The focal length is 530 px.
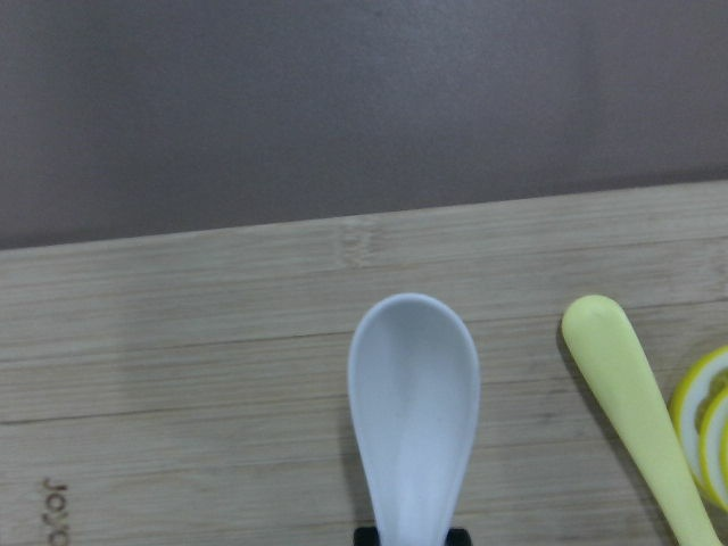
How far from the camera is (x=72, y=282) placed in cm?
19.3

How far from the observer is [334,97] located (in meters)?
0.21

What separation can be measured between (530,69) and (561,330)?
102 millimetres

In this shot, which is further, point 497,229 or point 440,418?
point 497,229

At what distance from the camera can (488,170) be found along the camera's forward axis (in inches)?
8.09

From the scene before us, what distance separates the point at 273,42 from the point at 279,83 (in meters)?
0.02

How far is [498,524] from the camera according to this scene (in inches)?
7.27

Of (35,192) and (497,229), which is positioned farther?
(35,192)

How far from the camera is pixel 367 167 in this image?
20.7 centimetres

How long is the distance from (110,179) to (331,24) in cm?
10.7

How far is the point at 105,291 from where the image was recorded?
192 mm

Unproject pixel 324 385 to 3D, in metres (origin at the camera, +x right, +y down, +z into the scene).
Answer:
(-0.015, 0.041, 0.188)

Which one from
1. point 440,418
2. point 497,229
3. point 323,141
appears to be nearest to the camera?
point 440,418

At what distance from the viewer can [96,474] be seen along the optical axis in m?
0.19

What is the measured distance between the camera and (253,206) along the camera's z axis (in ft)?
0.68

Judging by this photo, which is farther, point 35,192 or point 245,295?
point 35,192

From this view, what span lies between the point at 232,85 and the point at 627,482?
20.8 centimetres

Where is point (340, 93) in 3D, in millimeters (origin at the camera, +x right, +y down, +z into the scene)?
(-10, -70, 208)

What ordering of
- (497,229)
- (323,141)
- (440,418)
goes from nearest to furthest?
1. (440,418)
2. (497,229)
3. (323,141)

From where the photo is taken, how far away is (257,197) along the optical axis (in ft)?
0.68

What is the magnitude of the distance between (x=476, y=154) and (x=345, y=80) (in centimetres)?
5.9

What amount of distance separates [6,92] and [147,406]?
0.460ft

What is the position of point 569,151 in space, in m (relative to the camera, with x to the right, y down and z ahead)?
(0.079, -0.046, 0.205)
